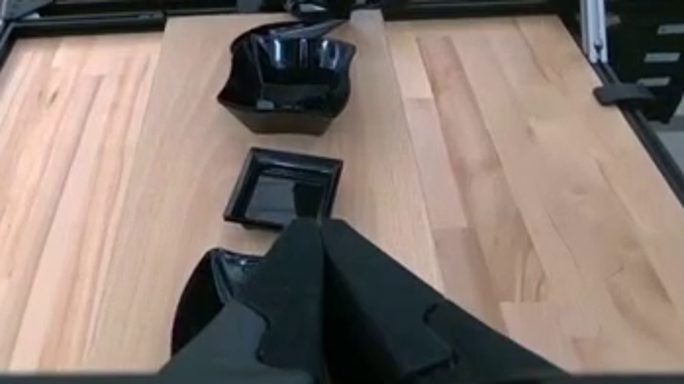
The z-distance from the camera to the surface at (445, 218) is 604 millimeters.
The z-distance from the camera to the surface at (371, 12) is 572 millimeters.
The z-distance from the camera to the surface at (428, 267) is 378 millimeters.
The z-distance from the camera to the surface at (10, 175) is 619 millimeters.
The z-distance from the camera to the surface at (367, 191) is 419 millimeters.
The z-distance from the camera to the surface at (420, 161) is 655 millimeters.
